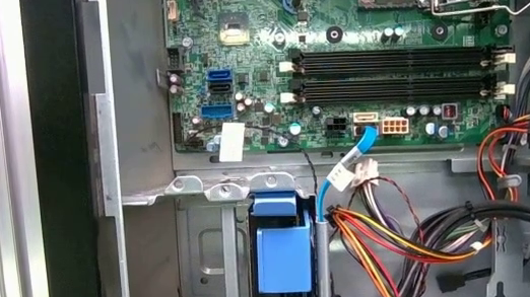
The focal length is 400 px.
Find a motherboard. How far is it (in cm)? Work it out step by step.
Pixel: (310, 46)
Edges: (168, 49), (508, 49)
Size in pixels = 508 - 168 = 340 px
Physical size ~ 23.7 cm
Distance = focal length * physical size / size in pixels = 400 * 23.7 / 340 = 27.9 cm
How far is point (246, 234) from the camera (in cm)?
16.6
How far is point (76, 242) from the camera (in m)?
0.143
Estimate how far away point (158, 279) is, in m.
0.259
